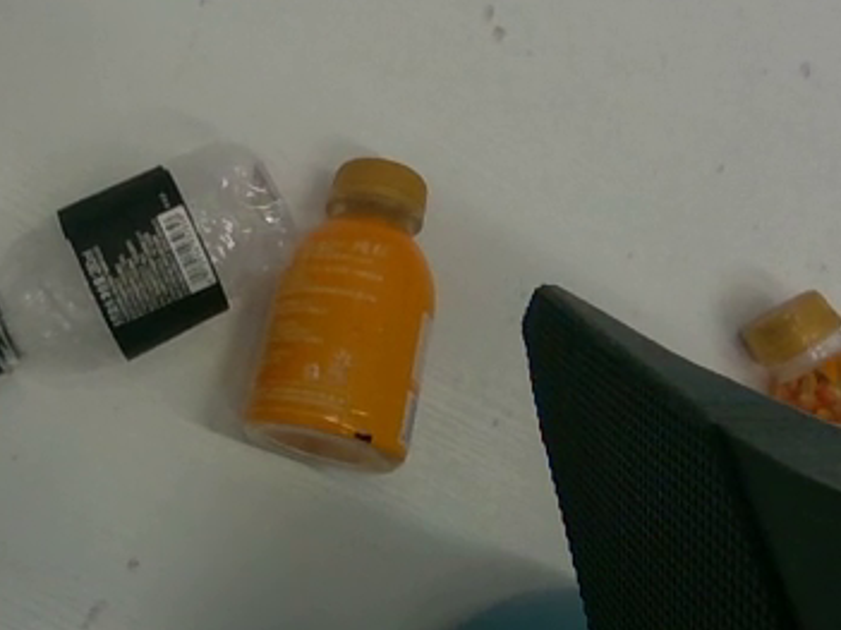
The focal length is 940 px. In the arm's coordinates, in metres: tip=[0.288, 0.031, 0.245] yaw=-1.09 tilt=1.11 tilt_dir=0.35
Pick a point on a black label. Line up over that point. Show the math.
Black label: pixel (135, 240)
Spot straight below the gripper: (107, 405)
Gap right in the image ~ 0.002 m
Gap up in the image ~ 0.054 m
Image right, in the arm's axes = (cos(yaw), sin(yaw)) = (cos(-1.09), sin(-1.09)) = (0.462, -0.887)
Image up, in the arm's axes = (-sin(yaw), cos(yaw)) = (0.887, 0.462)
Move = gap right * image right + gap up * image up = 0.002 * (0.462, -0.887) + 0.054 * (0.887, 0.462) = (0.049, 0.023) m
New position = tip + move = (0.288, 0.031) + (0.049, 0.023) = (0.337, 0.054) m
Length of the move = sqrt(0.049**2 + 0.023**2) = 0.054 m
Lined up before the move (within 0.02 m)? 0.054 >= 0.02, so no
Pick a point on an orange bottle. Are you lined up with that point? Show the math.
Orange bottle: pixel (336, 384)
Spot straight below the gripper: (107, 405)
Gap right in the image ~ 0.074 m
Gap up in the image ~ 0.005 m
Image right, in the arm's axes = (cos(yaw), sin(yaw)) = (cos(-1.09), sin(-1.09)) = (0.462, -0.887)
Image up, in the arm's axes = (-sin(yaw), cos(yaw)) = (0.887, 0.462)
Move = gap right * image right + gap up * image up = 0.074 * (0.462, -0.887) + 0.005 * (0.887, 0.462) = (0.039, -0.063) m
New position = tip + move = (0.288, 0.031) + (0.039, -0.063) = (0.327, -0.032) m
Length of the move = sqrt(0.039**2 + (-0.063)**2) = 0.074 m
Lined up (within 0.02 m)? 0.074 >= 0.02, so no
